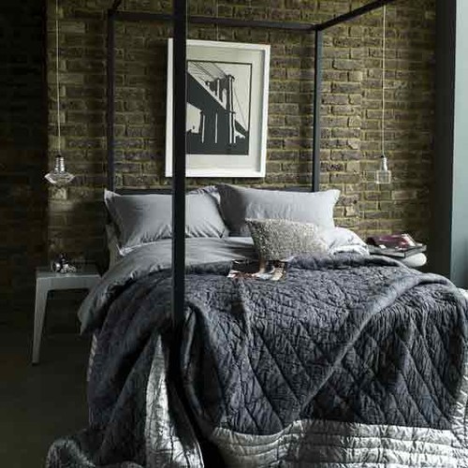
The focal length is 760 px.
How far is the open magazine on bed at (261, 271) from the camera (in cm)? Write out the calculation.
Edges: (229, 270), (285, 271)
Actual size ≈ 29.1 cm
Apparent size = √((285 - 229)² + (271 - 270)²) = 56 px
Depth = focal length × actual size / apparent size = 760 × 29.1 / 56 = 394.9 cm
